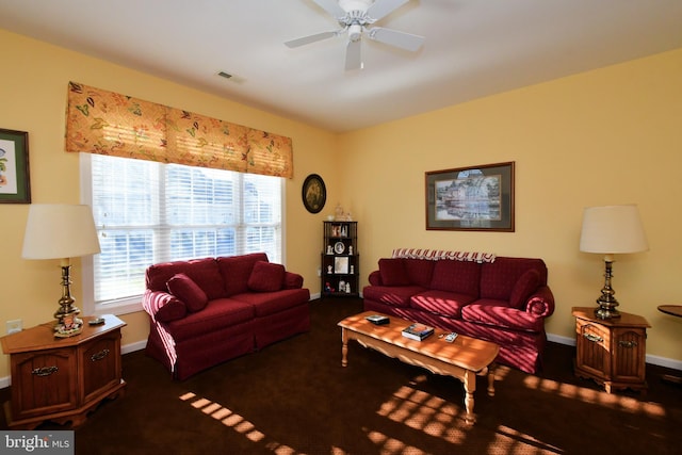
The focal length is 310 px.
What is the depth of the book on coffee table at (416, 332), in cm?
257.2
